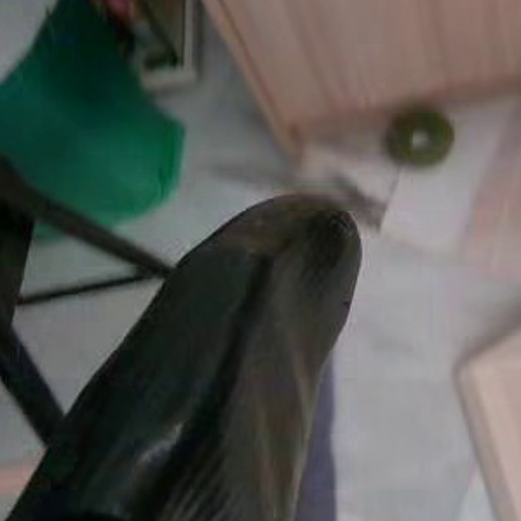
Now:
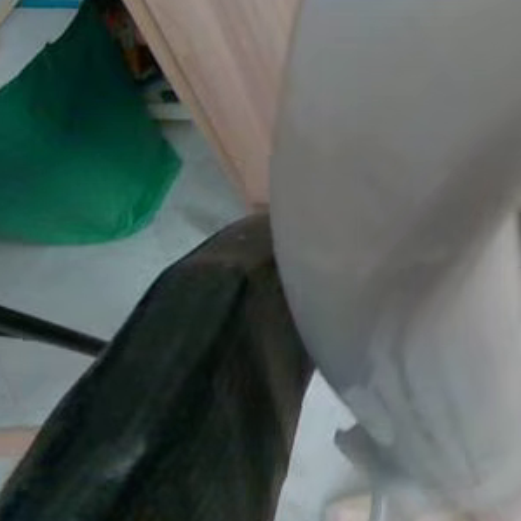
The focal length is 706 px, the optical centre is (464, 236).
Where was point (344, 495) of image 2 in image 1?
[468, 359]
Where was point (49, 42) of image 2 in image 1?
[49, 13]
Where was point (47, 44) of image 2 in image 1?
[48, 15]
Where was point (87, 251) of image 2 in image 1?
[124, 229]
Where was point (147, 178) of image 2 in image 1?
[163, 143]
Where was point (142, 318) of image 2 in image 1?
on the gripper
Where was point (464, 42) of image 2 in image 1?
out of view
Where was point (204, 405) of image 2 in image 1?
on the gripper
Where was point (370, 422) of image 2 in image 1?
on the gripper
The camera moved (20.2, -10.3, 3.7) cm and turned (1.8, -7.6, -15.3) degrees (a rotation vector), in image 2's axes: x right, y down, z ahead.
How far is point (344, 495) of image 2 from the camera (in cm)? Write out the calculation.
In image 1: (468, 359)
Lens distortion: small
Without the rotation = (468, 359) rotated by (-1.8, 7.6, 15.3) degrees = (525, 392)
Disparity in x = 525 - 344 = 181 px
Pixels from centre = 525 - 464 = 61 px
Depth = (focal length × move right - pixels from centre × move ahead) / disparity = (706 × 20.2 - 61 × 3.7) / 181 = (14261.2 - 225.7) / 181 = 14035.5 / 181 = 77.5 cm
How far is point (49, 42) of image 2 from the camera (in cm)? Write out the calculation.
In image 1: (49, 13)
Lens distortion: small
Without the rotation = (49, 13) rotated by (-1.8, 7.6, 15.3) degrees = (233, -33)
Disparity in x = 233 - 49 = 184 px
Pixels from centre = 233 - 464 = -231 px
Depth = (focal length × move right - pixels from centre × move ahead) / disparity = (706 × 20.2 - (-231) × 3.7) / 184 = (14261.2 - (-854.7)) / 184 = 15115.9 / 184 = 82.2 cm
